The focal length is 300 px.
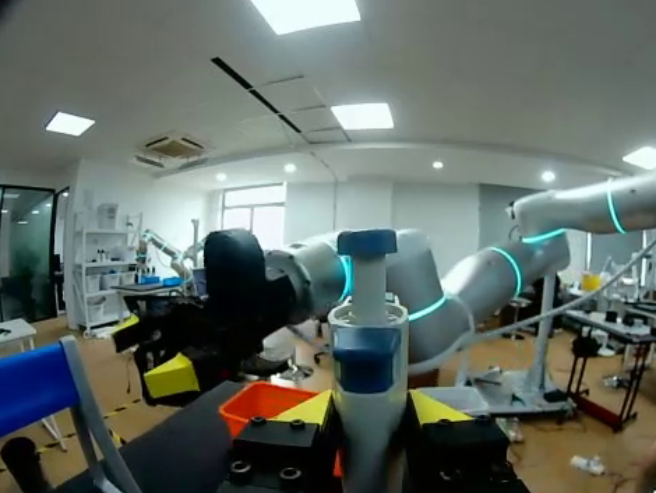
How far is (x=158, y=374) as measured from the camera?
170 millimetres

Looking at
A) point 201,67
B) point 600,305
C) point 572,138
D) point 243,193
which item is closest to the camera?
point 201,67

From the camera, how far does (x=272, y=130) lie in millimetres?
3520

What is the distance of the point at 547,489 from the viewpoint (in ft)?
2.535

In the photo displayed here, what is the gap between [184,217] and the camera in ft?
18.480

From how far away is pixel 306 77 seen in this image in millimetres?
2309

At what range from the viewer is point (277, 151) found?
4109mm

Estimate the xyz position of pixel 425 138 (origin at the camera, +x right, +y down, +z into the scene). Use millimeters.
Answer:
(1207, -1428, 3534)

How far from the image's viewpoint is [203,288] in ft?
6.997

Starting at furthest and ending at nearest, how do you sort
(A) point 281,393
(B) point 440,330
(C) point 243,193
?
(C) point 243,193 → (A) point 281,393 → (B) point 440,330

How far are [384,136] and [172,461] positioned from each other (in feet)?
12.548

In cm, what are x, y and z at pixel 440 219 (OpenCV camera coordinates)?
(199.2, -50.7, 503.7)

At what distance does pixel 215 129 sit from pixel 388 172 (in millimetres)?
2892

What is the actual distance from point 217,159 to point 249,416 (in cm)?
454.4

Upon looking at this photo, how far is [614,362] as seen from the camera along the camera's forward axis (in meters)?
2.097

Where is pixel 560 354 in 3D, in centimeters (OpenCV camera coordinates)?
(290.2, 129.2, 270.0)

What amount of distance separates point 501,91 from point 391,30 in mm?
1198

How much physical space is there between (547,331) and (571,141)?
2.428 meters

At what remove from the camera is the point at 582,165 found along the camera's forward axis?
284.2 centimetres

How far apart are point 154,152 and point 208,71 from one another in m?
2.343

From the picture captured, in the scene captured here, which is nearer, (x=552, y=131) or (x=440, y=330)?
(x=440, y=330)

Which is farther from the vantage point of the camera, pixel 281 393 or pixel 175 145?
pixel 175 145

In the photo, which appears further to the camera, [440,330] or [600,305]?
[600,305]
